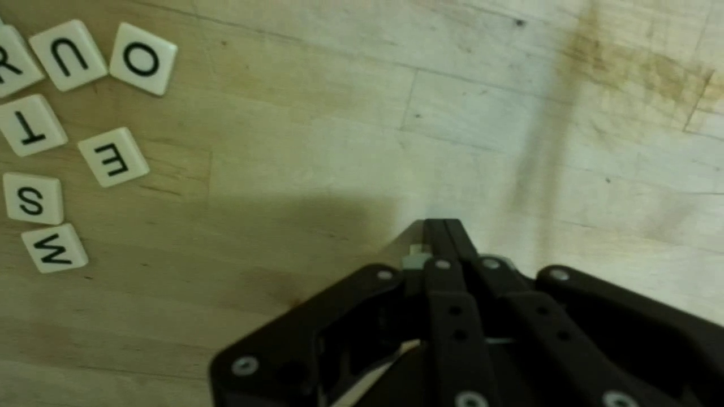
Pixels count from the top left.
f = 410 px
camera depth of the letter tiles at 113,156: 15.4 centimeters
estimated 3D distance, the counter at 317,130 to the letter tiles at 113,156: 7.6 centimeters
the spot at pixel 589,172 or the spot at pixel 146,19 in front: the spot at pixel 146,19
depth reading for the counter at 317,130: 15.8 centimeters
